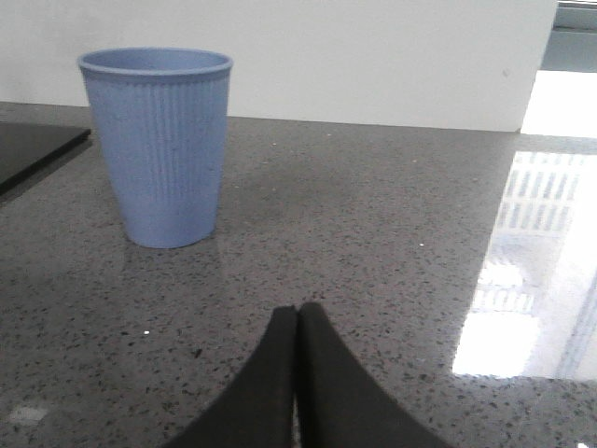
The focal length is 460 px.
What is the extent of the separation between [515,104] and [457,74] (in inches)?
3.00

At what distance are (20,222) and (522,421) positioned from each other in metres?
0.307

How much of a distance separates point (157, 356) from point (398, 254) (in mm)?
156

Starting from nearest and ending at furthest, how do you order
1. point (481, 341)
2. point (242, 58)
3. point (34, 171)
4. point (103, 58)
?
point (481, 341) < point (103, 58) < point (34, 171) < point (242, 58)

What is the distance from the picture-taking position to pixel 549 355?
0.216 meters

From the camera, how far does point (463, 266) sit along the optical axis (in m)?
0.280

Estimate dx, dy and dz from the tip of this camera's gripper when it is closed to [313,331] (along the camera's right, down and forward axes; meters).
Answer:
(0.002, -0.007, -0.021)

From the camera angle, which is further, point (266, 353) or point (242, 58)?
point (242, 58)

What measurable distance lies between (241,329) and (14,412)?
94 millimetres

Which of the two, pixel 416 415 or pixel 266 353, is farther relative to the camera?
pixel 416 415

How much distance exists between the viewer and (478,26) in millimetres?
499

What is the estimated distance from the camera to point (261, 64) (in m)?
0.528

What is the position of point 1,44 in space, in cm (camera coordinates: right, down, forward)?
(-34.8, -19.7, 53.2)

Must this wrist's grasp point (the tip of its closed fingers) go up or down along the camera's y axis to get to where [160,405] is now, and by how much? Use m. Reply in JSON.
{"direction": "down", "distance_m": 0.043}

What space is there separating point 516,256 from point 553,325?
0.217ft

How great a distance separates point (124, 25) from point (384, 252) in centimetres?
41.3

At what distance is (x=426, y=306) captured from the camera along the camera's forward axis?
0.798 feet

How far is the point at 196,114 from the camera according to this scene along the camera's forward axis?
234 millimetres

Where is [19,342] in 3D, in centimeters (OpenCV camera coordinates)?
(-12.7, 5.7, 20.7)

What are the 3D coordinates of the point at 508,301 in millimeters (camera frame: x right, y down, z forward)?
(113, 47, 252)

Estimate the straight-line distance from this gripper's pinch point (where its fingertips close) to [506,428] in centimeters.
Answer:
11.2

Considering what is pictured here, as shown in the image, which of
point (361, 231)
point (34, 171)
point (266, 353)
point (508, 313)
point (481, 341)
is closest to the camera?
point (266, 353)

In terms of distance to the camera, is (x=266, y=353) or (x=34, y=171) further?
(x=34, y=171)

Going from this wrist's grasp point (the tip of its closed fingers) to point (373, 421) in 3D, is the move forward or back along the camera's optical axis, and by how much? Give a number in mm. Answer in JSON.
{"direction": "back", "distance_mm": 51}

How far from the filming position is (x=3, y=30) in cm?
52.5

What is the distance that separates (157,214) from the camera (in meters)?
0.253

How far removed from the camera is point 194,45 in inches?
20.53
